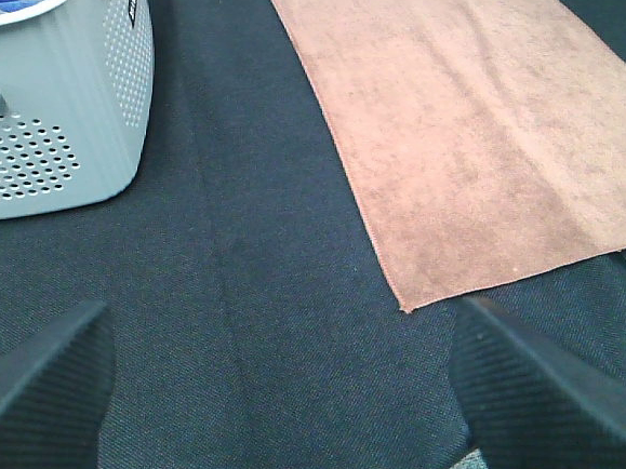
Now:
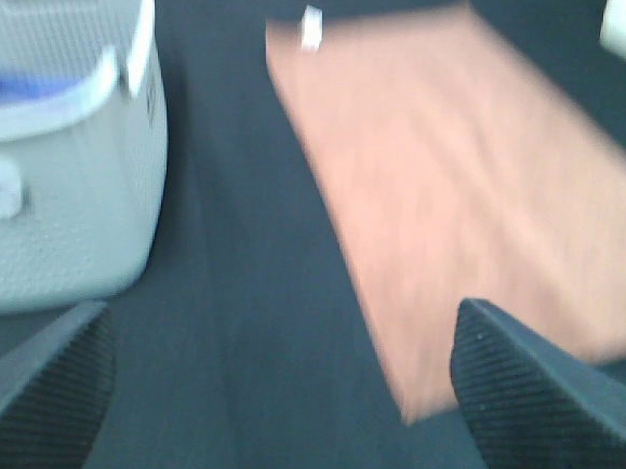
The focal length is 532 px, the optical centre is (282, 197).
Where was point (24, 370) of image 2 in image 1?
on the gripper
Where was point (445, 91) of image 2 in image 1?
out of view
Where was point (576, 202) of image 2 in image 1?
[582, 109]
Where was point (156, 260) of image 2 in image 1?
[145, 173]
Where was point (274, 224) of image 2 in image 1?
[267, 135]
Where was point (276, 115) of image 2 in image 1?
[268, 23]
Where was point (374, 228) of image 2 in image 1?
[371, 138]
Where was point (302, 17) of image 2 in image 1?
out of view
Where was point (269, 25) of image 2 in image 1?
out of view
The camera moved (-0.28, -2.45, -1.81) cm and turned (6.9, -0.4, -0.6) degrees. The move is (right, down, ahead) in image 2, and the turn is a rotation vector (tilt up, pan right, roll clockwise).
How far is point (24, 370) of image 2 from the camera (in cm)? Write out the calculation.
In image 1: it moves with the camera, so can't triangulate
Depth ~ 8.6 cm
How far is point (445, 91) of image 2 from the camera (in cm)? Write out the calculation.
In image 1: out of view, so can't triangulate
Depth ~ 69.3 cm
